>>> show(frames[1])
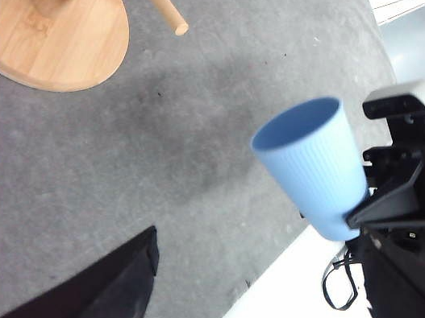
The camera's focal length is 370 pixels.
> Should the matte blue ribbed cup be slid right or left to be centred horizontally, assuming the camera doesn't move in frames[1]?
Left
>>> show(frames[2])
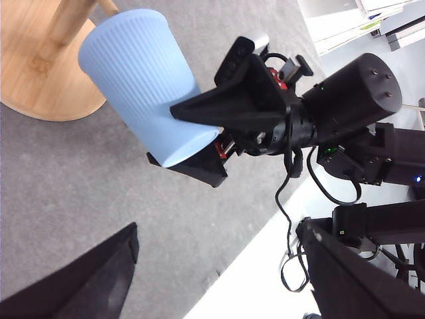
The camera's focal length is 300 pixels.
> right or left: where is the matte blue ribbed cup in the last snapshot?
Left
